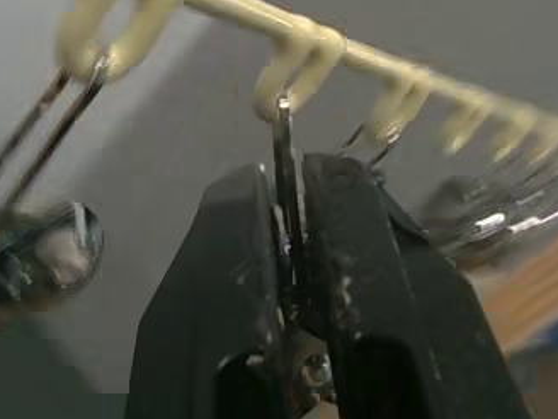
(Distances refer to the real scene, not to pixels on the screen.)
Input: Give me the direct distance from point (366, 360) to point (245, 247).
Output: 0.8 inches.
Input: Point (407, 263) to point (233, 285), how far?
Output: 0.8 inches.
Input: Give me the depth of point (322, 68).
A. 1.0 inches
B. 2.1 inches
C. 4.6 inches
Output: C
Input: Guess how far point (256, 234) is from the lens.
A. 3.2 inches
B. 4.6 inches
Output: A
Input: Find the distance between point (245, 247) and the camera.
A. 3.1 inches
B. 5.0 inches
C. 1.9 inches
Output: A
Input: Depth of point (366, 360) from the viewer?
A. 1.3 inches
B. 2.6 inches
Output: B
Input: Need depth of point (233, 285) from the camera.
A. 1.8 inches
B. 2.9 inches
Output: B
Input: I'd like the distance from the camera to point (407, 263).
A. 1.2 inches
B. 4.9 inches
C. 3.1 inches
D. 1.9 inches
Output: C
